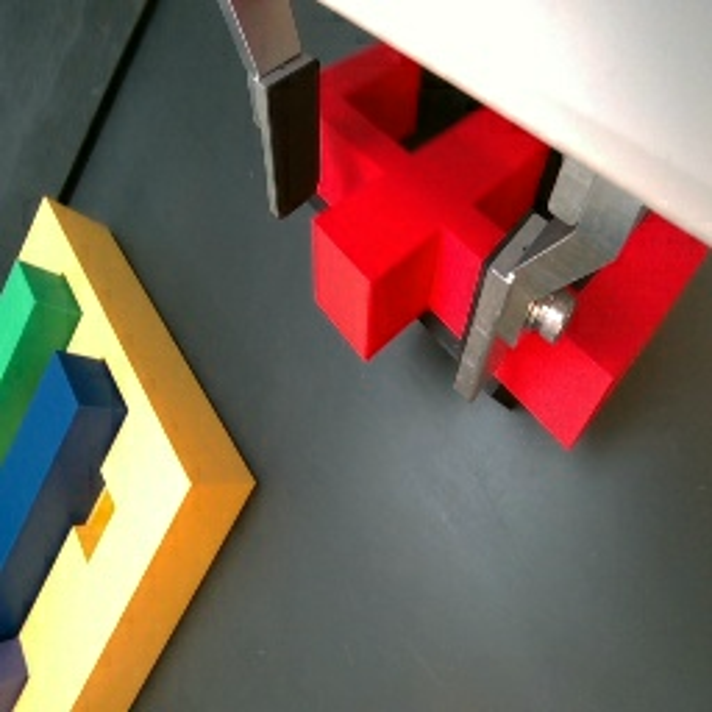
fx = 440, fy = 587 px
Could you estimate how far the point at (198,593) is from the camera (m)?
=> ~0.274m
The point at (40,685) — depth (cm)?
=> ~25.3cm
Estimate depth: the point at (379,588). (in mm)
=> ~220mm
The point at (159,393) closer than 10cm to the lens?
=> No
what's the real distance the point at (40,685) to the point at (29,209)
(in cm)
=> ~30.7cm
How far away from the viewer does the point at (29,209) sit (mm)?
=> ~397mm
